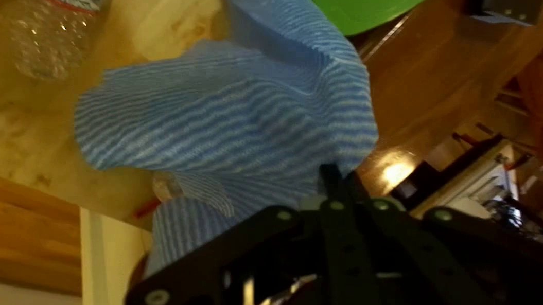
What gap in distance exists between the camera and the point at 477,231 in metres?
0.113

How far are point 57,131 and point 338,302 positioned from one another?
0.555m

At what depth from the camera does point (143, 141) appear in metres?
0.170

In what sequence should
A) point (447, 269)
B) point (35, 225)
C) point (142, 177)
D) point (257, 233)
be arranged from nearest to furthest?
point (447, 269) → point (257, 233) → point (142, 177) → point (35, 225)

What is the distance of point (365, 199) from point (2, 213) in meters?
1.953

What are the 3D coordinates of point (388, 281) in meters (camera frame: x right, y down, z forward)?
(0.029, 0.032, 0.095)

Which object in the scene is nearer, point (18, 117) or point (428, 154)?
point (18, 117)

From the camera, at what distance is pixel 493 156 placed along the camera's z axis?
4.612ft

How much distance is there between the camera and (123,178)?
0.618m

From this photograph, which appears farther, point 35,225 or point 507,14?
point 35,225

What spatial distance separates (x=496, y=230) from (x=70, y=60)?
0.507m

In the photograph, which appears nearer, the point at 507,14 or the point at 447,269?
the point at 447,269

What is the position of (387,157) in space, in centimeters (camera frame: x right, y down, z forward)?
(18.8, 0.8, 61.4)

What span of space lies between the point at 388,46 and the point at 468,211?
124.0 cm

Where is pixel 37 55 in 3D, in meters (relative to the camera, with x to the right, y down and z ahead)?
(-0.287, -0.120, 0.459)

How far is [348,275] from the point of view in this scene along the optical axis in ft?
0.286

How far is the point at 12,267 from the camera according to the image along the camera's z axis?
1.854m

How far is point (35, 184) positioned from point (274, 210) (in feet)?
1.866

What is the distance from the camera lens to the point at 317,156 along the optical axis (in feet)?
0.547

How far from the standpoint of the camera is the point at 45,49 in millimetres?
456

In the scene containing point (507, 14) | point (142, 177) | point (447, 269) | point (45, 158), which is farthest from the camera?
point (142, 177)

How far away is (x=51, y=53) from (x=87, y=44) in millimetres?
43

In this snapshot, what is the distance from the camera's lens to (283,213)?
0.121 m
